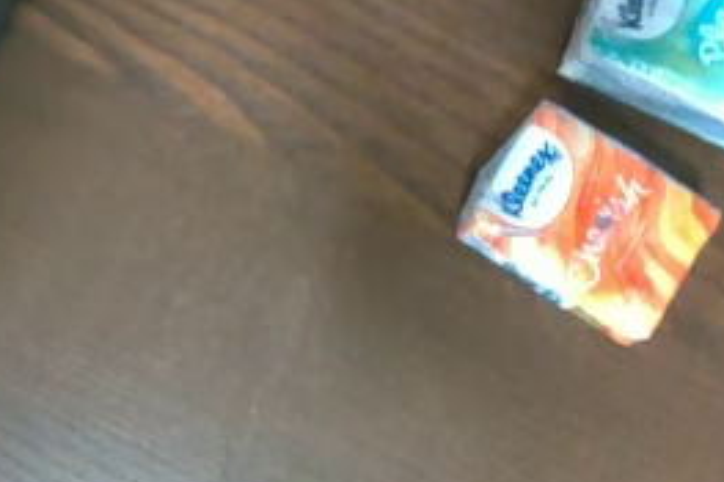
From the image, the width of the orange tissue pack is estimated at 0.074m.
